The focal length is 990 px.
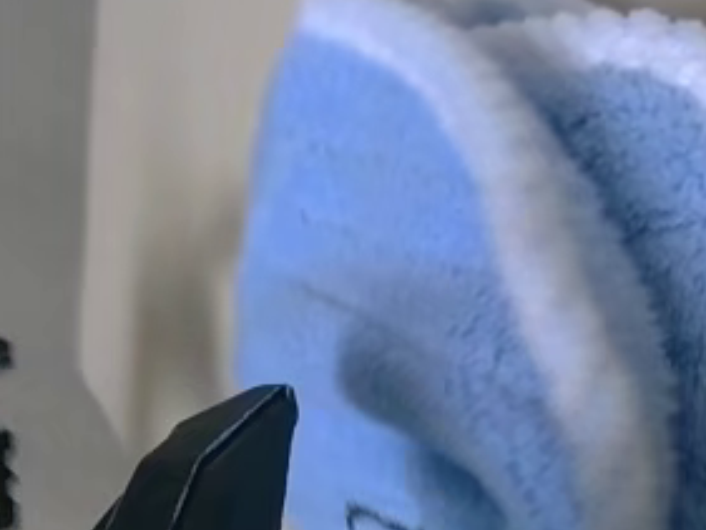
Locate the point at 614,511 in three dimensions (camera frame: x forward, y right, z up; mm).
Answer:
(116, 32, -30)

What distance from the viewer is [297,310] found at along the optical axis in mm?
179

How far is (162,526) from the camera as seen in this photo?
90mm

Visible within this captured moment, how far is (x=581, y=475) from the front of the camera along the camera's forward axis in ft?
0.388

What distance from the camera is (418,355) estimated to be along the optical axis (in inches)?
5.65

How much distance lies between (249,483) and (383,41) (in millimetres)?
73

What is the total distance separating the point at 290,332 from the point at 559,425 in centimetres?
7.2

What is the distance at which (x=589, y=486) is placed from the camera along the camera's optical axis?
11.7 cm

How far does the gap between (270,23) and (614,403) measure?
246 mm

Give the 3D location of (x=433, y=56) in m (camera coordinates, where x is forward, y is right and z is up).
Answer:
(0.143, 0.012, 0.030)

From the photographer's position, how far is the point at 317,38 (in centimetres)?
16.8

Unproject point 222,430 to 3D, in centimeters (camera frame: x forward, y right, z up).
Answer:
(10.8, -1.4, -1.8)

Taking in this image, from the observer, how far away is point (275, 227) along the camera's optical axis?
18.5 centimetres

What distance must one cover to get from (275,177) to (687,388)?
90mm

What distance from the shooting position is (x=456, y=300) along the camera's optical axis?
13.7 cm

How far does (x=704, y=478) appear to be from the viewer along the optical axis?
0.388 feet
